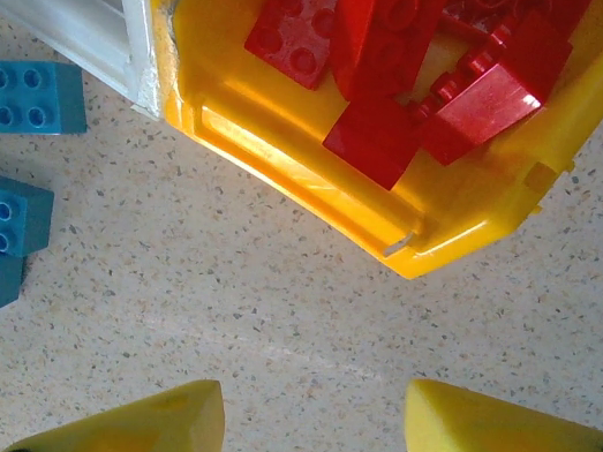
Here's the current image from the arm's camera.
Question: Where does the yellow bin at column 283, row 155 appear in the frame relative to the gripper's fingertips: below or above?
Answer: above

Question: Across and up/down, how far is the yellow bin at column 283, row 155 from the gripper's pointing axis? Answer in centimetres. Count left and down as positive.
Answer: [+1.0, -2.5]

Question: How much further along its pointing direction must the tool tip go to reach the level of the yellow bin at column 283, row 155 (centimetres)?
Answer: 9.3

